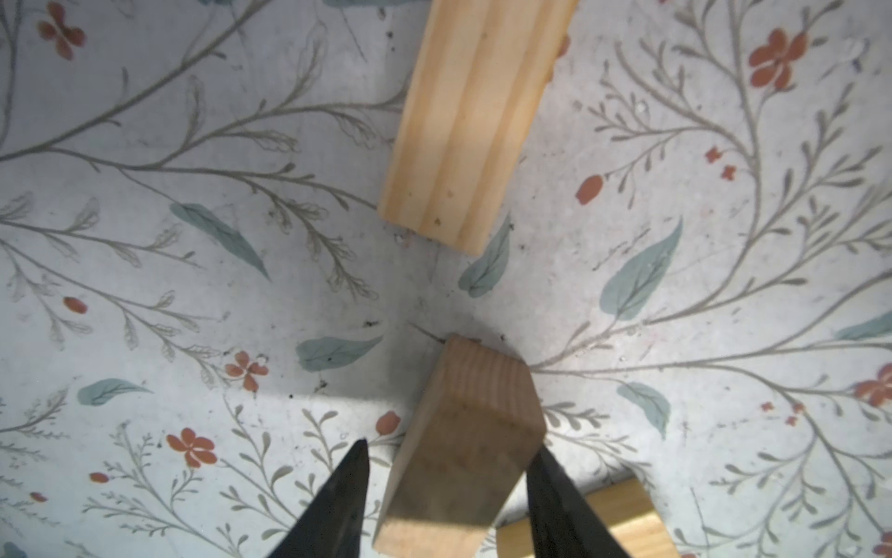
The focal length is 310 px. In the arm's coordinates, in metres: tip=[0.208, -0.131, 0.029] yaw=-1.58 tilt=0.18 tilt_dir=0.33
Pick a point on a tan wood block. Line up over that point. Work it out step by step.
Tan wood block: pixel (464, 435)
Spot straight below the gripper: (444, 461)
Error right in the picture ≈ 0.005 m
Error up in the picture ≈ 0.016 m
Picture right, in the arm's axes = (cos(yaw), sin(yaw)) = (cos(-1.58), sin(-1.58)) = (-0.009, -1.000)
Picture up, in the arm's axes = (-sin(yaw), cos(yaw)) = (1.000, -0.009)
Move = error right · picture right + error up · picture up = 0.005 · (-0.009, -1.000) + 0.016 · (1.000, -0.009) = (0.016, -0.005) m
Goal = tip + move = (0.208, -0.131) + (0.016, -0.005) = (0.224, -0.136) m
Length of the move = √(0.016² + (-0.005)²) = 0.017 m
Lined up before the move (within 0.02 m)? 0.017 < 0.02, so yes
